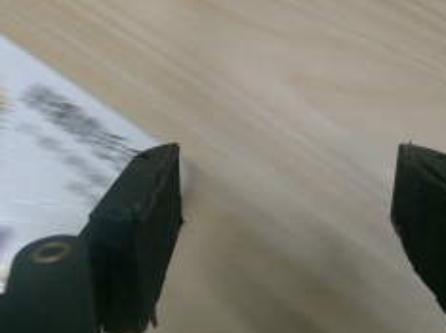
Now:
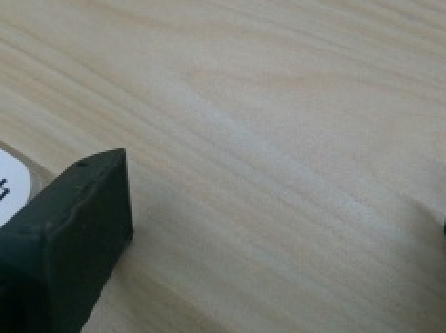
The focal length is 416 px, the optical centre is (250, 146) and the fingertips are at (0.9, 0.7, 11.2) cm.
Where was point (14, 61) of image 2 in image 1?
[141, 55]
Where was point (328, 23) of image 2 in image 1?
[412, 40]
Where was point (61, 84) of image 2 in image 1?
[185, 80]
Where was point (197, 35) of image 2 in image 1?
[300, 42]
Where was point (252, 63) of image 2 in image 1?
[347, 73]
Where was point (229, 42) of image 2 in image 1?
[327, 52]
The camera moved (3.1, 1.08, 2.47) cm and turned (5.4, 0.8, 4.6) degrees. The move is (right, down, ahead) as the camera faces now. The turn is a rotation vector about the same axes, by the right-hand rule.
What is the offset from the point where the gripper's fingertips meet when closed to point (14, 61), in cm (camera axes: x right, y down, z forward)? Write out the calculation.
In image 1: (141, 55)
Lens distortion: small
With the camera's turn undone = (141, 55) rotated by (-5.4, -0.8, -4.6) degrees = (131, 104)
Parallax in x = 131 - 14 = 117 px
Pixels from centre = 131 - 250 = -119 px
Depth = (focal length · move right - pixels from centre · move ahead) / parallax = (416 · 3.1 - (-119) · 2.47) / 117 = (1289.6 - (-293.93)) / 117 = 1583.53 / 117 = 13.5 cm
Right of the camera = (x - centre x) · depth / focal length = (14 - 250) · 13.5 / 416 = -7.7 cm
Down from the camera = (y - centre y) · depth / focal length = (61 - 146) · 13.5 / 416 = -2.8 cm
Offset = (right, down, depth) - fingertips = (-7.7, -2.8, 13.5) - (0.9, 0.7, 11.2) = (-8.6, -3.5, 2.3) cm
Would the fingertips close on that exact spot? no
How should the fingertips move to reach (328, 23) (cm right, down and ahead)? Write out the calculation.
In image 1: (412, 40)
Lens distortion: small
With the camera's turn undone = (412, 40) rotated by (-5.4, -0.8, -4.6) degrees = (395, 69)
Parallax in x = 395 - 328 = 67 px
Pixels from centre = 395 - 250 = 145 px
Depth = (focal length · move right - pixels from centre · move ahead) / parallax = (416 · 3.1 - 145 · 2.47) / 67 = (1289.6 - 358.15) / 67 = 931.45 / 67 = 13.9 cm
Right of the camera = (x - centre x) · depth / focal length = (328 - 250) · 13.9 / 416 = 2.6 cm
Down from the camera = (y - centre y) · depth / focal length = (23 - 146) · 13.9 / 416 = -4.1 cm
Offset = (right, down, depth) - fingertips = (2.6, -4.1, 13.9) - (0.9, 0.7, 11.2) = (1.7, -4.8, 2.7) cm
Would the fingertips close on that exact spot? no
